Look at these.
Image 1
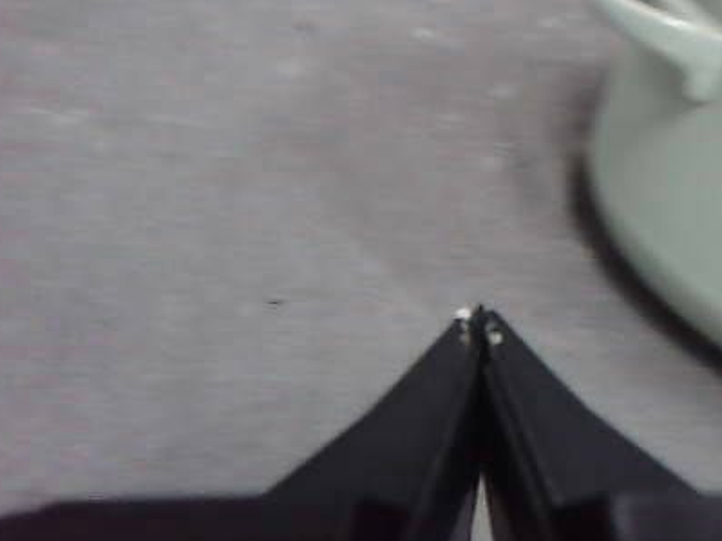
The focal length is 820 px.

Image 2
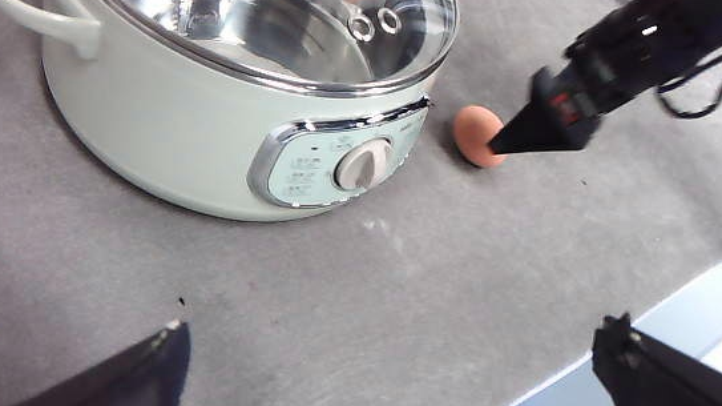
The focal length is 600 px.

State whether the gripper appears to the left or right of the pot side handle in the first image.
left
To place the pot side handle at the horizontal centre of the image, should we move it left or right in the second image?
right
